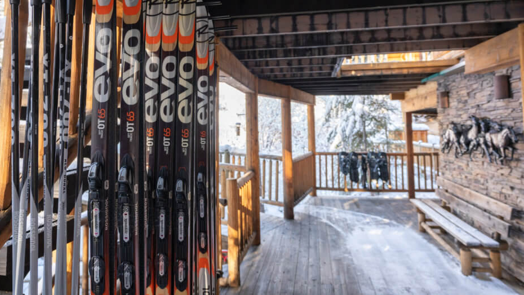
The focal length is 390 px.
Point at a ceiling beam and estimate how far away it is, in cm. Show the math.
Position in the image: (360, 38)
Opposite edges: (226, 45), (513, 27)
Span in the image = √((513 - 226)² + (45 - 27)²) = 288 px
Actual span ≈ 323.7 cm
Distance from the camera = focal length · actual span / span in the image = 390 · 323.7 / 288 = 438.3 cm
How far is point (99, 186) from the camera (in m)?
2.07
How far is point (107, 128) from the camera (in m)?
2.10
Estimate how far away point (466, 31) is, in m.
4.23
